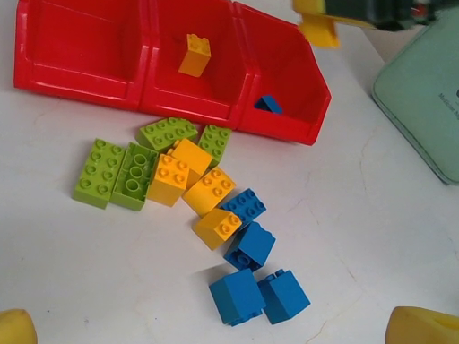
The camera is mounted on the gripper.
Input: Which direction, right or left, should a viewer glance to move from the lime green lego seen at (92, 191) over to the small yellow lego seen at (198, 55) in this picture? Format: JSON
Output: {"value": "right"}
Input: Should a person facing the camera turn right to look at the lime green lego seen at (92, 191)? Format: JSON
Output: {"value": "yes"}
